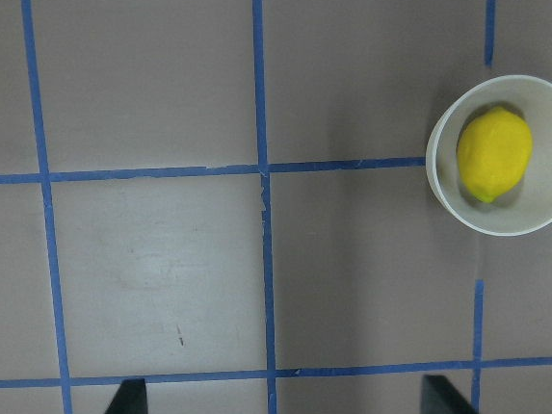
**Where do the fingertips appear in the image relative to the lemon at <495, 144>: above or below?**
Below.

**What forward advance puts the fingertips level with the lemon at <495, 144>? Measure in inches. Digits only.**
11.2

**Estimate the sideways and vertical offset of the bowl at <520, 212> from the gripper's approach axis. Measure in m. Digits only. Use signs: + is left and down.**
-0.271, -0.037

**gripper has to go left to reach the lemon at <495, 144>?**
No.

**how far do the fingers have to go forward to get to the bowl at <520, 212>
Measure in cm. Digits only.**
31.3

